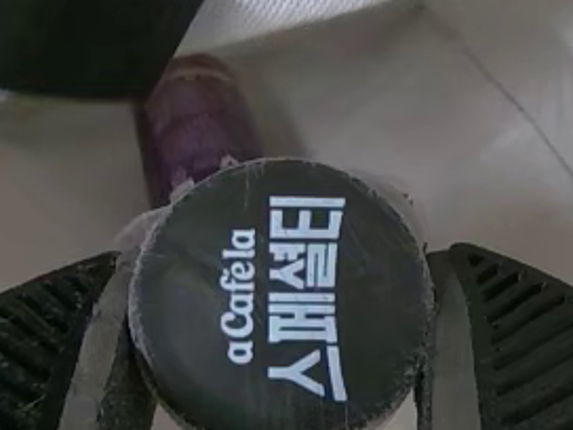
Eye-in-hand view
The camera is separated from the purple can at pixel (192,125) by 394 millimeters.
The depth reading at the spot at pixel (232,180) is 101 millimeters.
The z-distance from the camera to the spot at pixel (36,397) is 89 millimeters.
